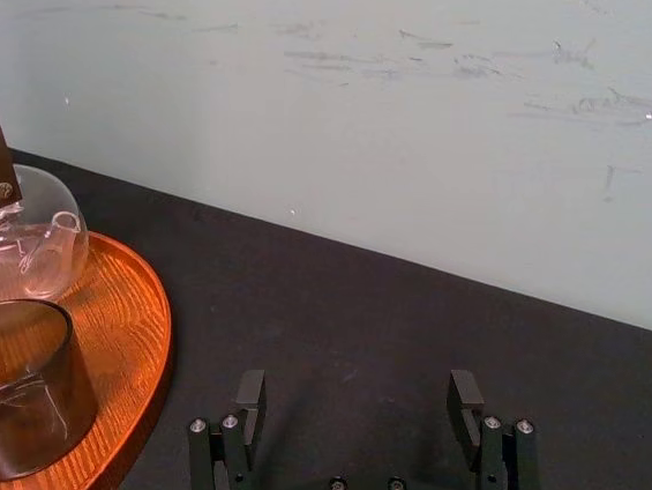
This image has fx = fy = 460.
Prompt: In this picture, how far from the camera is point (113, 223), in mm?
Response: 439 millimeters

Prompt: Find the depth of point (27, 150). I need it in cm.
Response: 58.6 centimeters

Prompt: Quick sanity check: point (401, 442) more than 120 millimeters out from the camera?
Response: Yes

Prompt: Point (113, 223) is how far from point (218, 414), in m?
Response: 0.257 meters

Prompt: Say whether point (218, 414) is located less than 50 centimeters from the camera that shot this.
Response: Yes

